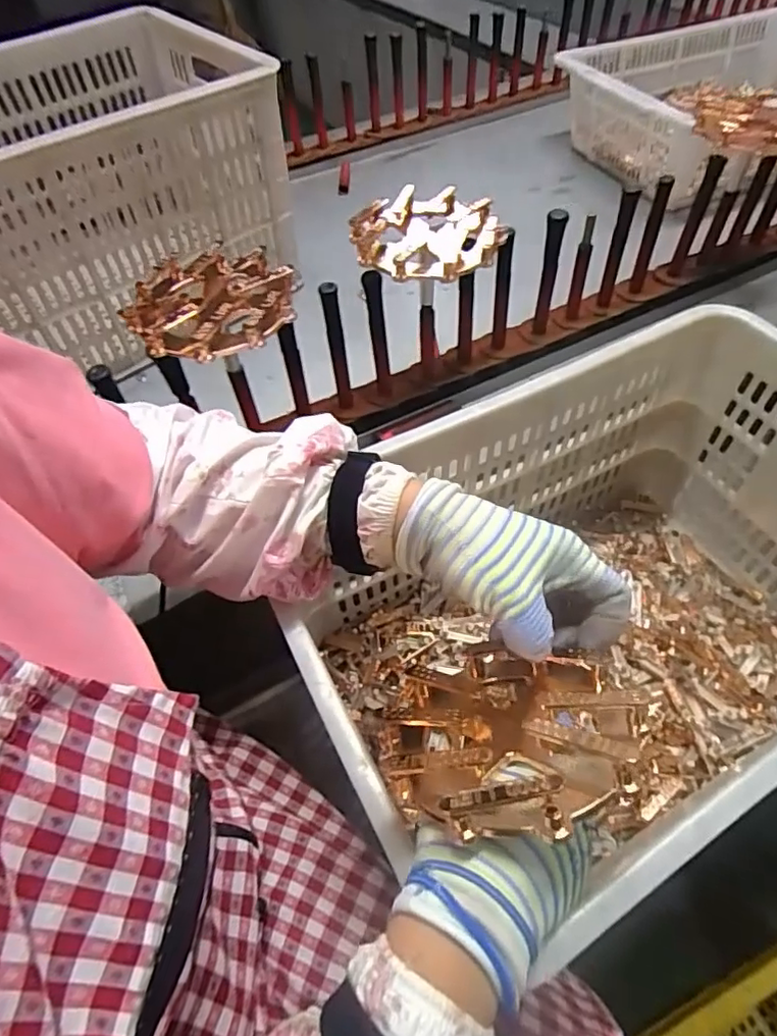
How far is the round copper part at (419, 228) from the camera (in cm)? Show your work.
Endpoints: (348, 230), (508, 234)
Actual span ≈ 15.0 cm
Apparent span = √((508 - 348)² + (234 - 230)²) = 160 px
Focal length ≈ 590 px
Distance = focal length × actual span / apparent span = 590 × 15.0 / 160 = 55.3 cm
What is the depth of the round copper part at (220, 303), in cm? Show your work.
Endpoints: (125, 325), (297, 275)
Actual span ≈ 15.0 cm
Apparent span = √((297 - 125)² + (325 - 275)²) = 179 px
Distance = focal length × actual span / apparent span = 590 × 15.0 / 179 = 49.4 cm
